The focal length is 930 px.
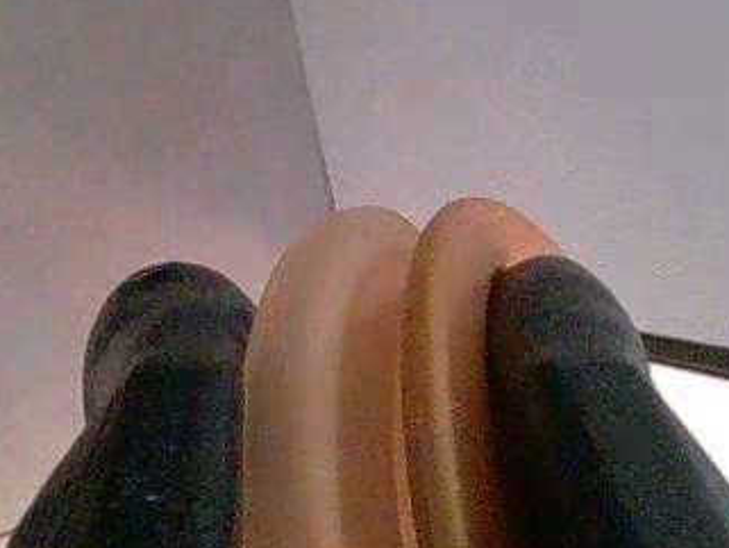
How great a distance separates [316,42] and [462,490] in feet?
1.967

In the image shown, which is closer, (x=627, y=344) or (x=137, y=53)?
(x=627, y=344)

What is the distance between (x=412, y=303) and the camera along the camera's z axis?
0.086 metres

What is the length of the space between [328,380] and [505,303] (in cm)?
1.9

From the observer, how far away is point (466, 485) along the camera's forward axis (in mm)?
70

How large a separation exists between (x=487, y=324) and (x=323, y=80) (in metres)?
0.581

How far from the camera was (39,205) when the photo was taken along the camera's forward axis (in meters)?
0.609

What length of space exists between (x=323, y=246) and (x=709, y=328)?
1.022ft

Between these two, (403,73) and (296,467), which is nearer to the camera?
(296,467)

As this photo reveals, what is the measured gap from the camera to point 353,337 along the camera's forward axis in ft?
0.277

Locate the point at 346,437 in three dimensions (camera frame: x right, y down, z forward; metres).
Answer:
(-0.002, 0.013, 0.076)

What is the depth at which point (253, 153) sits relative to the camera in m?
0.662

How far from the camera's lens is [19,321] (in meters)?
0.610

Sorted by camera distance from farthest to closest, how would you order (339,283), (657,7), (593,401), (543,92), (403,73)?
(403,73) > (543,92) > (657,7) > (339,283) > (593,401)

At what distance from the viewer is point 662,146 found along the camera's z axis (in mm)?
371

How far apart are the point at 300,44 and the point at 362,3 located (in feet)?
0.349

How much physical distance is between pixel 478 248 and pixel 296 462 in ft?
0.109

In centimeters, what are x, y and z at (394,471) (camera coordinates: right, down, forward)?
(0.2, 1.6, 7.6)

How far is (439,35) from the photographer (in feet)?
1.607

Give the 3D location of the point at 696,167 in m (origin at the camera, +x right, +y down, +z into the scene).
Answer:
(0.124, -0.040, 0.359)

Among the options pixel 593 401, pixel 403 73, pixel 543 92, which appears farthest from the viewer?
pixel 403 73

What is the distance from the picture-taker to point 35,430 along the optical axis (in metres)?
0.621
